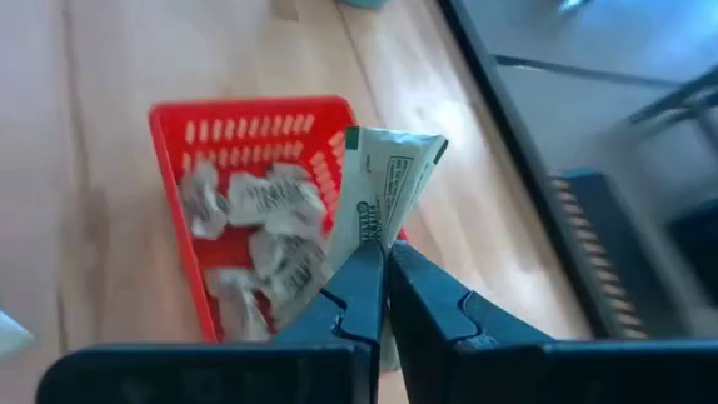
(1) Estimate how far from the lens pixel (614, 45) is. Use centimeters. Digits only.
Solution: 296.4
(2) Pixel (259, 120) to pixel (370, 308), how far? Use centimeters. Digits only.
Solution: 17.9
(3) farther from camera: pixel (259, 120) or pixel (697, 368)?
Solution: pixel (259, 120)
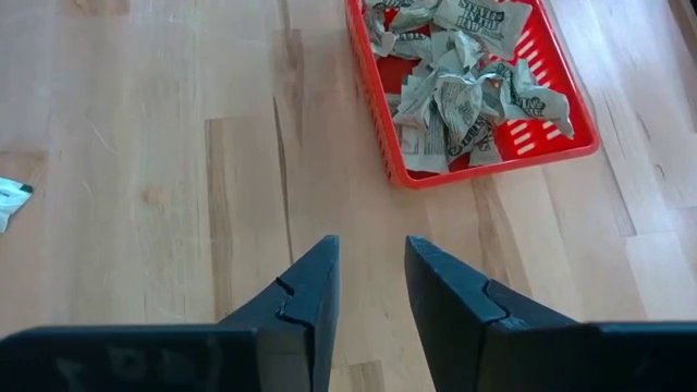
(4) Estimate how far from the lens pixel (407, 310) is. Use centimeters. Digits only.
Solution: 20.6
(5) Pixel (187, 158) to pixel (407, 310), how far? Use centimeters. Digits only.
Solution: 15.8
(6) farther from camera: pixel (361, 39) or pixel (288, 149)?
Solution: pixel (288, 149)
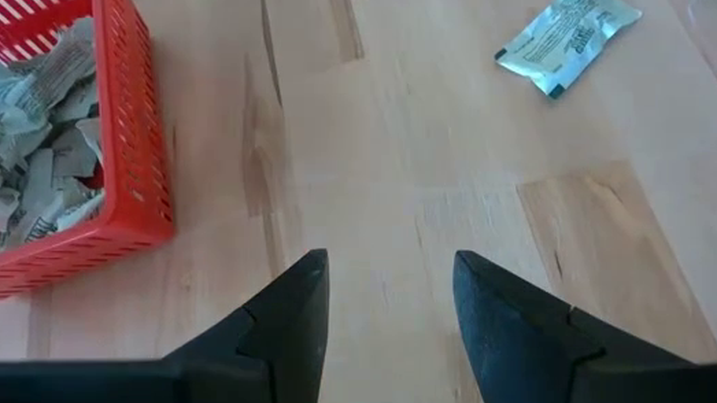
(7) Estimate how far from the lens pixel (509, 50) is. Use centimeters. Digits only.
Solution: 19.2
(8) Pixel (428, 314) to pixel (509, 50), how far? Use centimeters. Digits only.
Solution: 11.8
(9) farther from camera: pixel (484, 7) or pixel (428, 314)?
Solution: pixel (484, 7)
